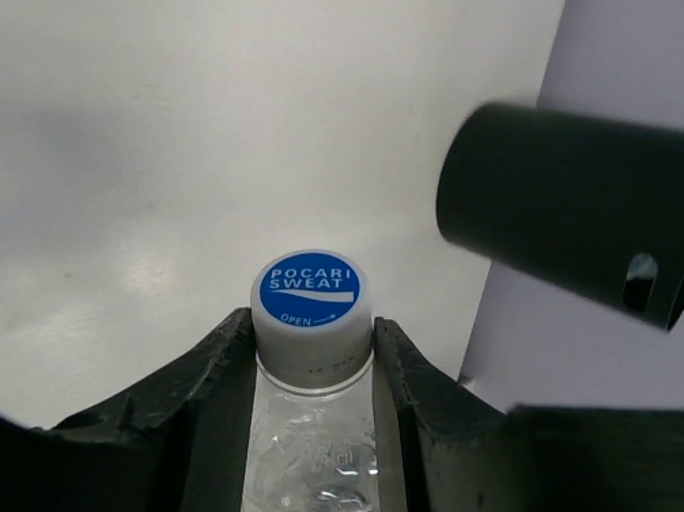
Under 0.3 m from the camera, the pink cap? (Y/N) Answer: not in the image
